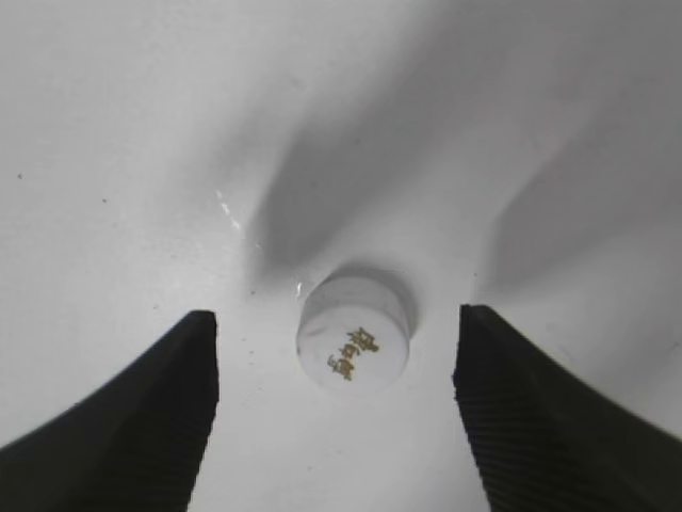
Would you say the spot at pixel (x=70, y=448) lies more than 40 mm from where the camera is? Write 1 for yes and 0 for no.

1

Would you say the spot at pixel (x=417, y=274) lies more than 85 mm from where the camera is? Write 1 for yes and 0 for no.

1

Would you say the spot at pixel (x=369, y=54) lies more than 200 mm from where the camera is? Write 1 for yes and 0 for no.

0

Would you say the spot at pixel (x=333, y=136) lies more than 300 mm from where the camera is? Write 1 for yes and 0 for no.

0

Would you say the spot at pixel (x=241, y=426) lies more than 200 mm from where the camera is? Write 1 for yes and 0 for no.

0

